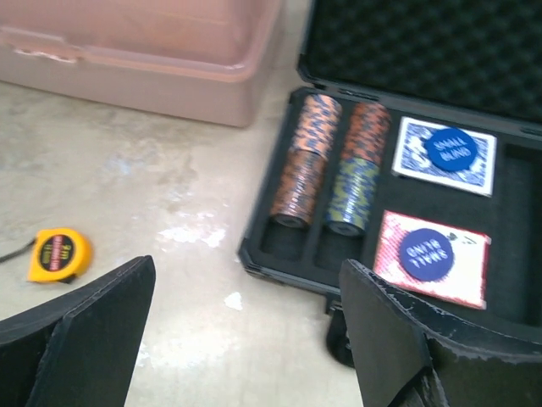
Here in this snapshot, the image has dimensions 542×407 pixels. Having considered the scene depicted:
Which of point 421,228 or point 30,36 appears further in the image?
point 30,36

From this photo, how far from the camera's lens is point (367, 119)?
0.364 meters

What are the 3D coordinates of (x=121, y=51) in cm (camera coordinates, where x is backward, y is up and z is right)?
(-34.4, 14.5, -14.3)

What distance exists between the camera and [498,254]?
34.6 cm

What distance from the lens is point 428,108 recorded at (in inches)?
15.01

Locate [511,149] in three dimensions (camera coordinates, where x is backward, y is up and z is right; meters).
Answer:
(-0.373, 0.055, 0.245)

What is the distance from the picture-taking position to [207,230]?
0.400 meters

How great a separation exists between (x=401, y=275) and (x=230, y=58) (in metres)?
0.243

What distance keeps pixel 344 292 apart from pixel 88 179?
38.4 cm

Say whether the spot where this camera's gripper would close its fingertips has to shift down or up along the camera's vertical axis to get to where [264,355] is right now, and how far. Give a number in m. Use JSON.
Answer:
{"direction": "down", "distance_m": 0.122}

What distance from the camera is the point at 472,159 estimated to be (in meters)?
0.350

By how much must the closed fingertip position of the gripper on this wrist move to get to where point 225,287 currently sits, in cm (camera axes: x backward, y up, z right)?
(-22.9, -6.2, -3.7)

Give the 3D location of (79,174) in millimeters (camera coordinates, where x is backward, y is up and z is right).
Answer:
(-432, 35, -231)

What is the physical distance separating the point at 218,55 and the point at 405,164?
0.203m

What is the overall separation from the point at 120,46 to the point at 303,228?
0.244 meters

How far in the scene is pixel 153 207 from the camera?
41.2 cm

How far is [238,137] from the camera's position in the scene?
44.1 cm

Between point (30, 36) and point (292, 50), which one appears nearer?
point (30, 36)

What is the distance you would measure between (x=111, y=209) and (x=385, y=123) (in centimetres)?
31.5

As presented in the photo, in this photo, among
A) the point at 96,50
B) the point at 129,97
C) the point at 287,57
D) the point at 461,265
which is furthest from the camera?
the point at 287,57

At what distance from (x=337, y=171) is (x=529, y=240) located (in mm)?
196

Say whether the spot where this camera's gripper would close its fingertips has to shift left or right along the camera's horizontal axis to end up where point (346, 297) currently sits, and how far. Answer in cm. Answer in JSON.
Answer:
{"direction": "right", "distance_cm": 3.8}

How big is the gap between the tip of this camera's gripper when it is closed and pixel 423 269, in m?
0.218

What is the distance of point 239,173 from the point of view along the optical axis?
42.4 cm

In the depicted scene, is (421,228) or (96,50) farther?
(96,50)

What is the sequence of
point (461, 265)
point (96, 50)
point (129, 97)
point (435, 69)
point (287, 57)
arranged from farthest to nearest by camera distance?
point (287, 57), point (129, 97), point (435, 69), point (96, 50), point (461, 265)

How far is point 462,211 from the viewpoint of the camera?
0.340m
